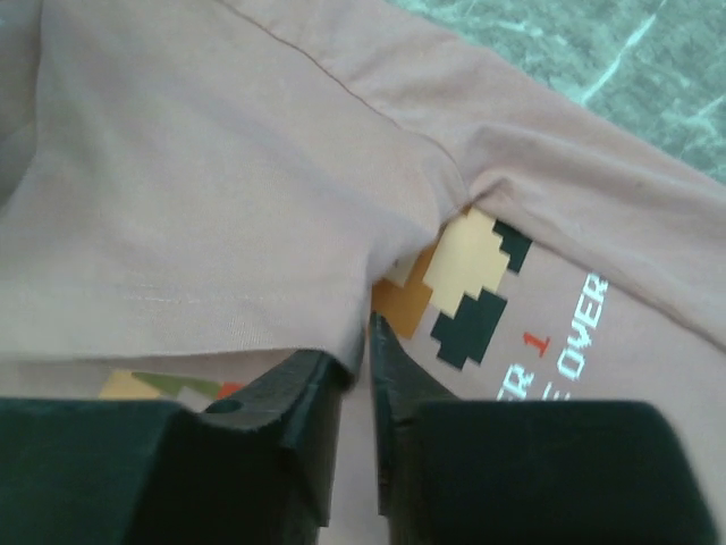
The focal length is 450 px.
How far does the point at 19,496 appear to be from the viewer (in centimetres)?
3.0

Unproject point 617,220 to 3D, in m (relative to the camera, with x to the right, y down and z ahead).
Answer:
(0.129, -0.026, 0.233)

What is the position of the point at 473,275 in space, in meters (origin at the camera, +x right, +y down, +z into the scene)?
(0.049, 0.003, 0.215)

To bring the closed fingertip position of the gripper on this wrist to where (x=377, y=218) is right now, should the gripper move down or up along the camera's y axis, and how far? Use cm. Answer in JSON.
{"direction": "up", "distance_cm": 4.1}

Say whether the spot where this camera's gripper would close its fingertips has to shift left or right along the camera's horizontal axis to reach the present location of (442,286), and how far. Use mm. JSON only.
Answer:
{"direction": "right", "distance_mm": 39}

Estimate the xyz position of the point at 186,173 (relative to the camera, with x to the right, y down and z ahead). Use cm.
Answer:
(-8.1, -4.2, 19.4)

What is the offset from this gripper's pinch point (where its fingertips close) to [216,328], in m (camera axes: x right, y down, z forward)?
(-0.056, 0.005, 0.027)

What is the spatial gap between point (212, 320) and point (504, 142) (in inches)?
6.27

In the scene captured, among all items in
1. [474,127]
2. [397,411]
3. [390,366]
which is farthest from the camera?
[474,127]

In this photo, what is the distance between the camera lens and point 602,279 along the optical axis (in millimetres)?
226

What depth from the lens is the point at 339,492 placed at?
18.9cm

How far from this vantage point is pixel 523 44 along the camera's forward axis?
0.810 feet

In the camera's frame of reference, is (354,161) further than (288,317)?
Yes

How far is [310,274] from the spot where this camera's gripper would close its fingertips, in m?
0.04

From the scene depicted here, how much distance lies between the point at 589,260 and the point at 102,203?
228mm

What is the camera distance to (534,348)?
0.21 meters

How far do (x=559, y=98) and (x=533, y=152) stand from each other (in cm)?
4.0

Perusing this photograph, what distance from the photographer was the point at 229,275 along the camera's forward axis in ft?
0.61

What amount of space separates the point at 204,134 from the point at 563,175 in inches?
6.99

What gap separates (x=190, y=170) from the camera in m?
0.19

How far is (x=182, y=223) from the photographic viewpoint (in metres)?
0.19

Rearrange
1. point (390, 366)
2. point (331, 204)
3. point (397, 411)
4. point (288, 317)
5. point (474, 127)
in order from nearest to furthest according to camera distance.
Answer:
point (397, 411)
point (390, 366)
point (288, 317)
point (331, 204)
point (474, 127)

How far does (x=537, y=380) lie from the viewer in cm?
21.0

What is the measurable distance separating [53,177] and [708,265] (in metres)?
0.32

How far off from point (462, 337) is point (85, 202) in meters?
0.17

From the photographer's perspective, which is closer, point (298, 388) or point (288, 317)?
point (298, 388)
